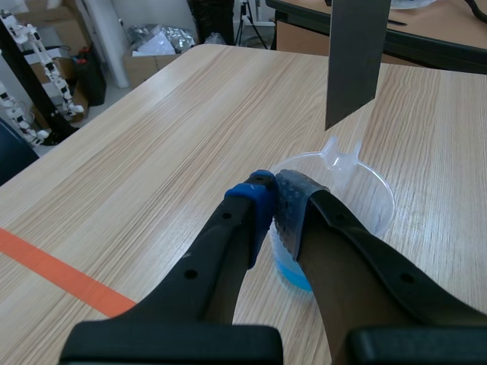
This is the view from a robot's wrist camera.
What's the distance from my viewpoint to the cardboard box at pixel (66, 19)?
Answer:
It's about 1971mm away.
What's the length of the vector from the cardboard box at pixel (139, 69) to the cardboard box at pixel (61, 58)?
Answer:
I'd say 482mm.
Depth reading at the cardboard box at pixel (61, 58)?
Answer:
Approximately 1904mm.
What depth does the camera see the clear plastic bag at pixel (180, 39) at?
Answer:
I'd say 2177mm.
